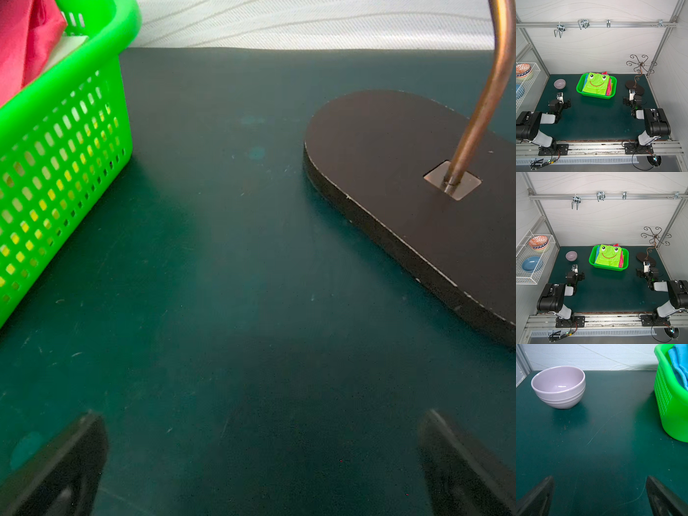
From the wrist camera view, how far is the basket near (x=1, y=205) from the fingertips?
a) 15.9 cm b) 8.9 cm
a)
